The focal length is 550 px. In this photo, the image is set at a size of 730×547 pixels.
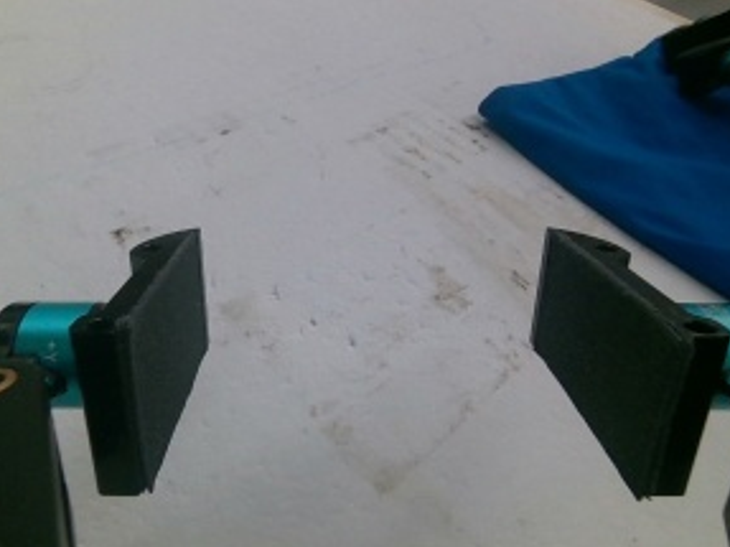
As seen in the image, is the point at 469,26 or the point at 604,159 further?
the point at 469,26

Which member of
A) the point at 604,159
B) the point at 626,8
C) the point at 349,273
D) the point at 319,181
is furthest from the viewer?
the point at 626,8

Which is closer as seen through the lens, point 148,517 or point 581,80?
point 148,517

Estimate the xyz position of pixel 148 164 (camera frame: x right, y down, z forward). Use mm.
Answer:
(-86, -43, 211)

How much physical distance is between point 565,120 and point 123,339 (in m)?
0.27

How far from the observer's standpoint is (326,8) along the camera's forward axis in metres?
0.36

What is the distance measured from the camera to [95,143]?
213 mm

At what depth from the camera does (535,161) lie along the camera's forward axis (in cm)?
27.0

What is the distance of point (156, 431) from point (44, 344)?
21mm

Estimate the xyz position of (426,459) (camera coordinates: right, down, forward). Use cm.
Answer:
(1.6, 5.1, 15.3)

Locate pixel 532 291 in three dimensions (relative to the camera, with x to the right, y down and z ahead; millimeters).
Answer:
(61, 6, 209)

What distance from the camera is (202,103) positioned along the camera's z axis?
25.0 centimetres

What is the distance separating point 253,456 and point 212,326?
4.3 centimetres

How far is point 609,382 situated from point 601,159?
202 mm

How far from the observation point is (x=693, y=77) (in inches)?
12.21

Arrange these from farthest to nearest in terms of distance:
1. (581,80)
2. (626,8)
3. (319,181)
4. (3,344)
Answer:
1. (626,8)
2. (581,80)
3. (319,181)
4. (3,344)

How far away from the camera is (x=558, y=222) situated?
0.24m

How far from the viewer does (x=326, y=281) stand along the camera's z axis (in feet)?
0.62

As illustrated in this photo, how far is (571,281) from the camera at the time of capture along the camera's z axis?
102mm

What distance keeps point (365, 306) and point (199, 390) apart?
61 millimetres

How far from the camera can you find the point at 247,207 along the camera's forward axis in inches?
8.12

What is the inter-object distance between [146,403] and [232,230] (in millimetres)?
125

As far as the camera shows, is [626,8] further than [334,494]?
Yes
